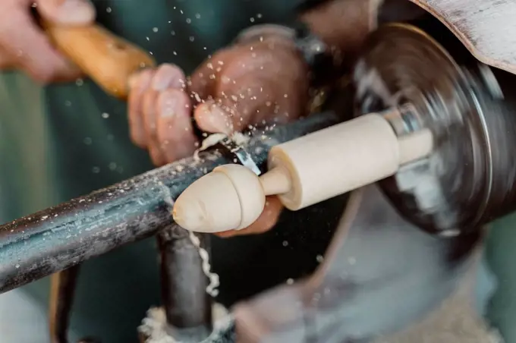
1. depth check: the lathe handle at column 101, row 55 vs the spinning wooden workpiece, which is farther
lathe handle
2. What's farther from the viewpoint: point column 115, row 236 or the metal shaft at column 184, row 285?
metal shaft at column 184, row 285
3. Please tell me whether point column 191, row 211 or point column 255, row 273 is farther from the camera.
point column 255, row 273
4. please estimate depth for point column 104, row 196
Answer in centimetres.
53.8
